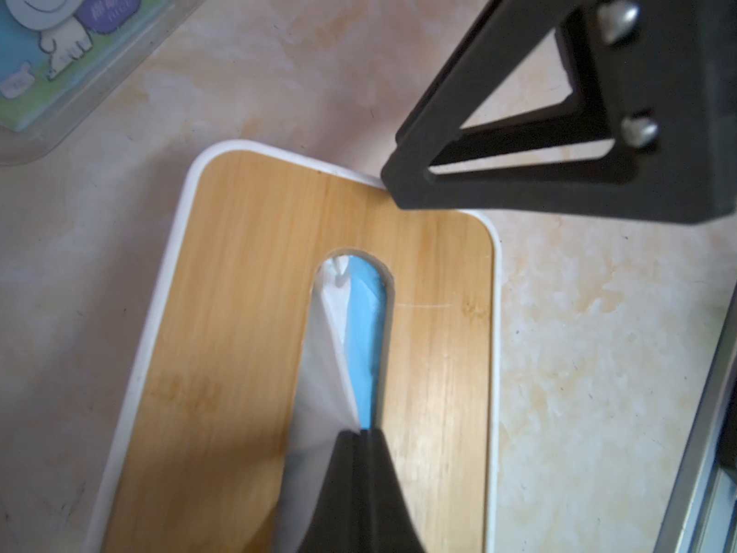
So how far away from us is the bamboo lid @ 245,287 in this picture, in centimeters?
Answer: 10 cm
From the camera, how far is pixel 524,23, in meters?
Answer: 0.06 m
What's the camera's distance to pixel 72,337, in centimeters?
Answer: 13 cm
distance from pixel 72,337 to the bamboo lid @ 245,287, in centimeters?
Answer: 10 cm
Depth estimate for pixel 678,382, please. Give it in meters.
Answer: 0.25 m
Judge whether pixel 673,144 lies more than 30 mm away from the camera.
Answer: yes
